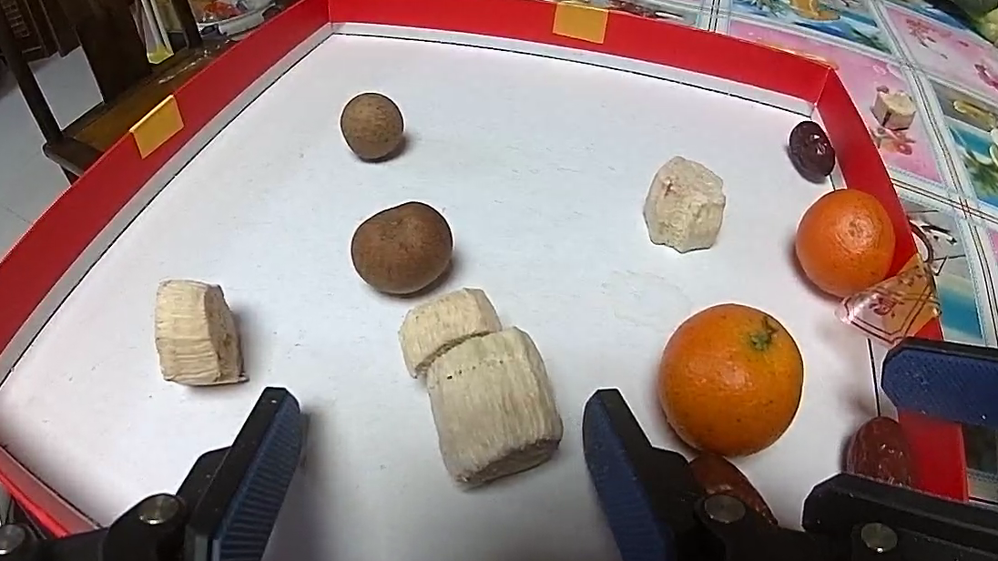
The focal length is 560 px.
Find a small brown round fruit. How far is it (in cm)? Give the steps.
Position in the image: (404, 246)
Edge pixels: (358, 272), (449, 226)
Apparent size = sqrt((449 - 358)**2 + (272 - 226)**2) = 102 px
Real size ~ 2.5 cm
Distance from the camera = focal length * real size / apparent size = 560 * 2.5 / 102 = 13.7 cm
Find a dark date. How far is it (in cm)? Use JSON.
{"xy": [880, 455], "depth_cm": 9.8}
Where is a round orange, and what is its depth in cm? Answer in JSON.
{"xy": [728, 382], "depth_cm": 10.0}
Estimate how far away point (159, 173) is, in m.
0.189
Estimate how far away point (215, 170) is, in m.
0.197
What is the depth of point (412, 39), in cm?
27.0
